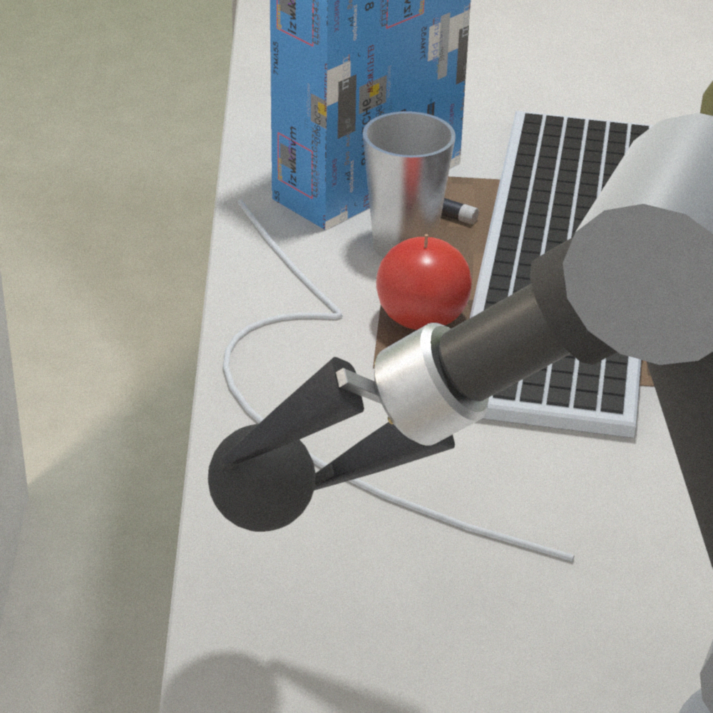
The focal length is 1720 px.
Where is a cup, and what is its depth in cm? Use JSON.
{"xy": [406, 178], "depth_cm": 132.3}
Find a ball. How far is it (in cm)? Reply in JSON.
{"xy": [262, 485], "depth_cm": 96.8}
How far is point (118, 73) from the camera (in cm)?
325.6
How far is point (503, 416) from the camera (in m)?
1.218
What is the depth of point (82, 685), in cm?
202.9
